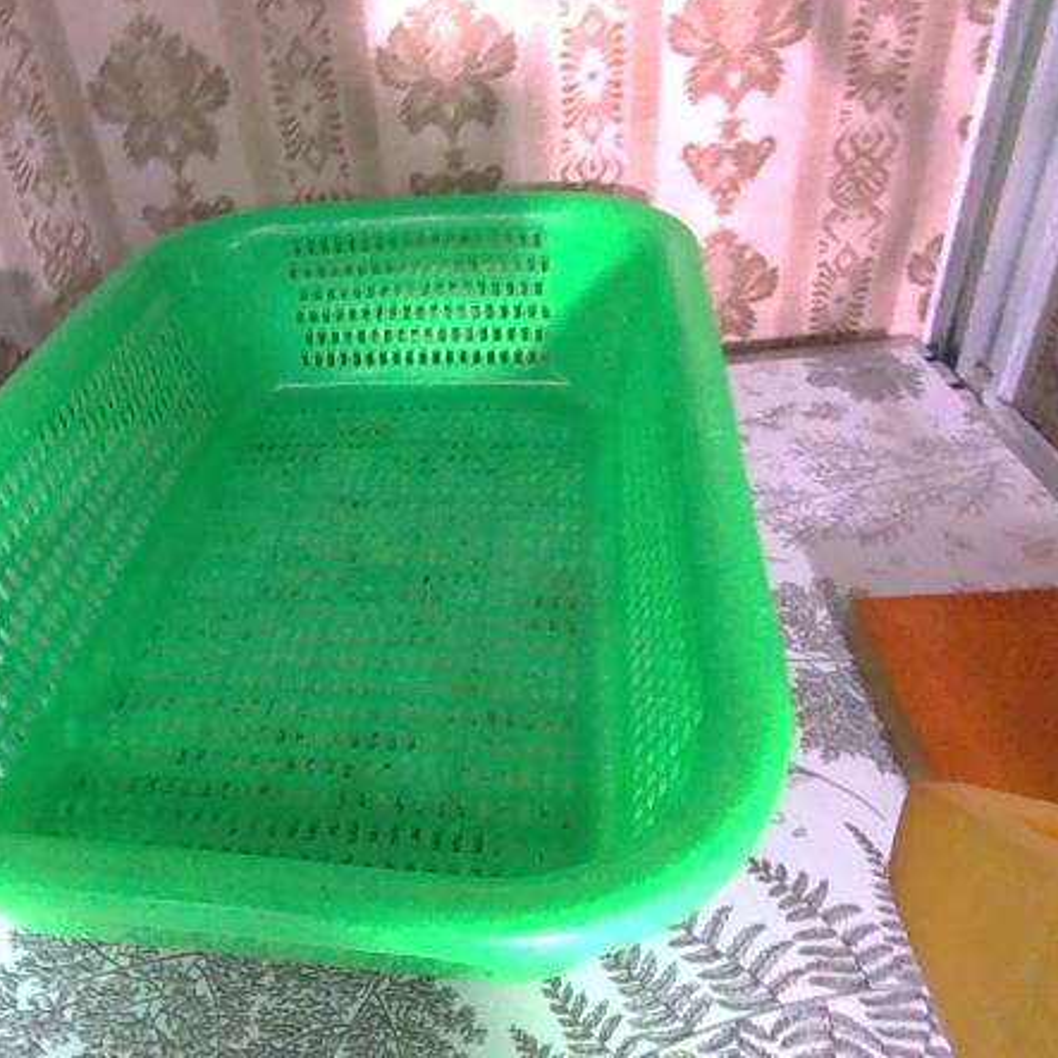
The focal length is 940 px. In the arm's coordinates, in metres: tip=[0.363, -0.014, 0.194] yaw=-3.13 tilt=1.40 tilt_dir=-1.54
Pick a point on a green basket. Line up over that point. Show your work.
Green basket: pixel (653, 868)
Going straight down, the gripper lands: below the image
Offset right in the image ≈ 0.035 m
Offset up in the image ≈ 0.048 m
Image right, in the arm's axes = (cos(yaw), sin(yaw)) = (cos(-3.13), sin(-3.13)) = (-1.000, -0.012)
Image up, in the arm's axes = (-sin(yaw), cos(yaw)) = (0.012, -1.000)
Move = offset right * image right + offset up * image up = 0.035 * (-1.000, -0.012) + 0.048 * (0.012, -1.000) = (-0.034, -0.048) m
New position = tip + move = (0.363, -0.014) + (-0.034, -0.048) = (0.329, -0.062) m
Length of the move = sqrt((-0.034)^2 + (-0.048)^2) = 0.059 m
Lined up before moving (within 0.02 m)? 0.059 >= 0.02, so no
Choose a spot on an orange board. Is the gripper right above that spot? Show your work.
Orange board: pixel (1035, 689)
Going straight down, the gripper lands: below the image
Offset right in the image ≈ 0.181 m
Offset up in the image ≈ 0.148 m
Image right, in the arm's axes = (cos(yaw), sin(yaw)) = (cos(-3.13), sin(-3.13)) = (-1.000, -0.012)
Image up, in the arm's axes = (-sin(yaw), cos(yaw)) = (0.012, -1.000)
Move = offset right * image right + offset up * image up = 0.181 * (-1.000, -0.012) + 0.148 * (0.012, -1.000) = (-0.179, -0.150) m
New position = tip + move = (0.363, -0.014) + (-0.179, -0.150) = (0.184, -0.164) m
Length of the move = sqrt((-0.179)^2 + (-0.150)^2) = 0.234 m
Lined up (within 0.02 m)? 0.234 >= 0.02, so no
